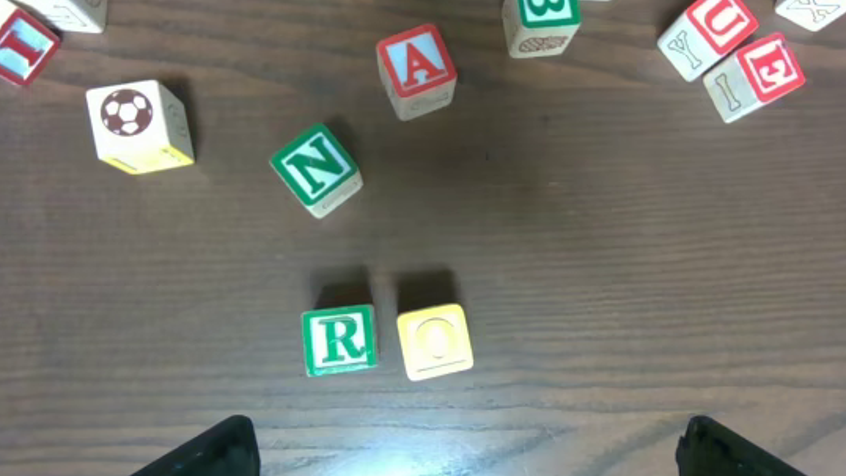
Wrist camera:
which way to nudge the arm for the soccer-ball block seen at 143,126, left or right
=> It's left for the soccer-ball block seen at 143,126.
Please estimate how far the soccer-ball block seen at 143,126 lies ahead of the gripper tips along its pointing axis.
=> Roughly 15.3 cm.
